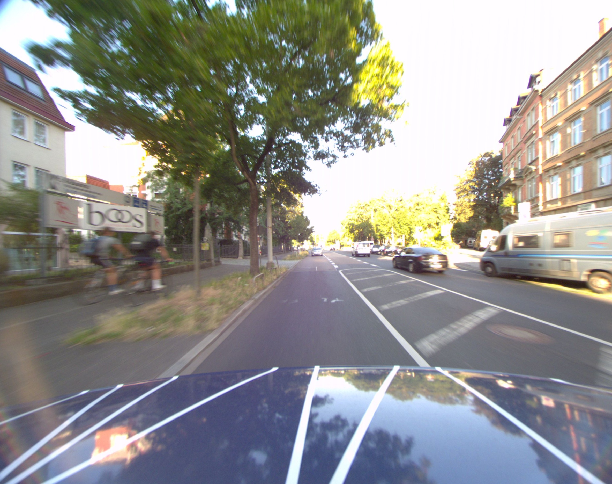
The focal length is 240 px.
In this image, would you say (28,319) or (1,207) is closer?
(28,319)

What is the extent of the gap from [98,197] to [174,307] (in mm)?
6944

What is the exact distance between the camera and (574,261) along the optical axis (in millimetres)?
7103

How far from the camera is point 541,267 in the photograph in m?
8.17

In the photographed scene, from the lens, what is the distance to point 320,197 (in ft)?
40.6

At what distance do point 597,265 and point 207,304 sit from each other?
437 inches

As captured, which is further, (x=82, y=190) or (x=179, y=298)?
(x=82, y=190)

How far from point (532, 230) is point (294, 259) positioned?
21.1 m

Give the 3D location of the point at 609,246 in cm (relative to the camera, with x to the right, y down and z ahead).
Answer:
(866, 12, 628)

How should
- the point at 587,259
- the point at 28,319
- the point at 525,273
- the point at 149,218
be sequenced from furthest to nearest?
the point at 149,218
the point at 525,273
the point at 587,259
the point at 28,319

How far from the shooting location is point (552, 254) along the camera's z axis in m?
7.75

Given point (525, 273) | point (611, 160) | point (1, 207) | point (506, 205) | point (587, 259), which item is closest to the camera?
point (587, 259)

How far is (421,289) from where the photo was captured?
25.5 ft

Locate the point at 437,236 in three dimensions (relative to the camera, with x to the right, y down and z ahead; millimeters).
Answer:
(18789, -729, 32681)

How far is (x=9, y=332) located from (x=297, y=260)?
69.5 feet

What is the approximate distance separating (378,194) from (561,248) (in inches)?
1874

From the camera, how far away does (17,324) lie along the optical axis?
15.8 feet

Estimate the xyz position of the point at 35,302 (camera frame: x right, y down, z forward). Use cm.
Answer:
(-646, 145, 596)

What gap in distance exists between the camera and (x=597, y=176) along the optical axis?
16.6 m

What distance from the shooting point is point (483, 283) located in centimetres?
916

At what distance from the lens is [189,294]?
6773 mm

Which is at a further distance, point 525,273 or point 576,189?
point 576,189

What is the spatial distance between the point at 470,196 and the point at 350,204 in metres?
31.3
